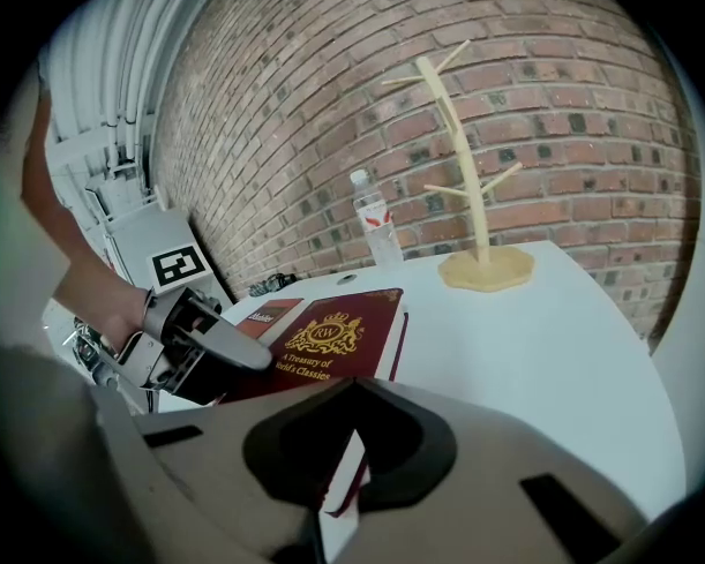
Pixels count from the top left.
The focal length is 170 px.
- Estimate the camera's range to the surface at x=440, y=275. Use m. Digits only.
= 0.289
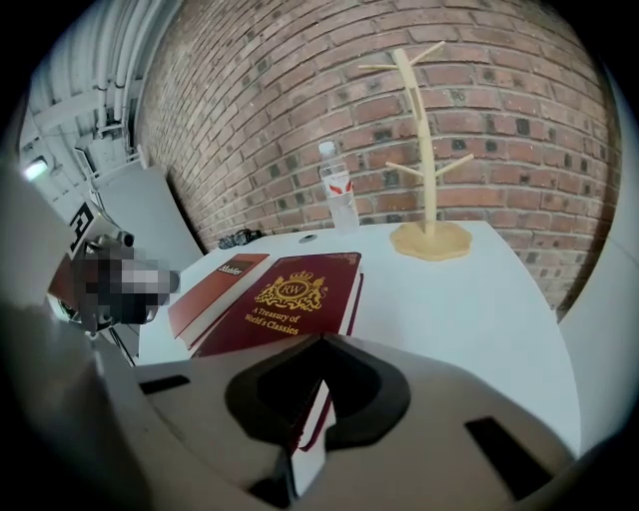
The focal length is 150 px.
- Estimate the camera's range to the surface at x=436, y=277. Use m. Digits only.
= 0.181
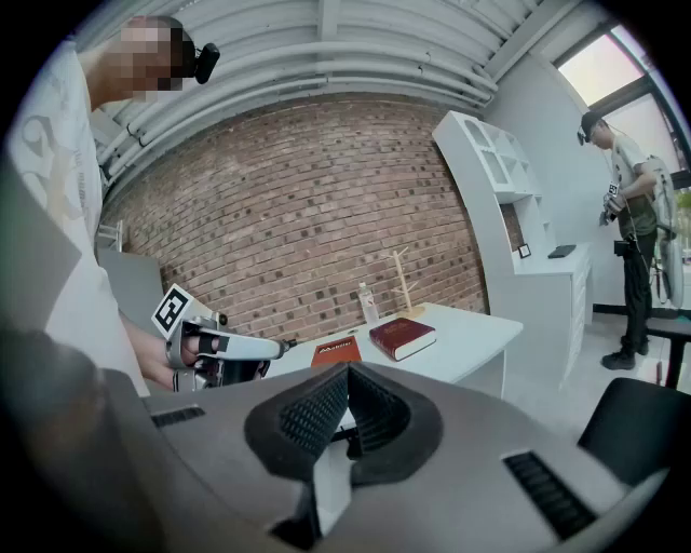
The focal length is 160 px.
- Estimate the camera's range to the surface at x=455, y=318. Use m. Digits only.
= 0.589
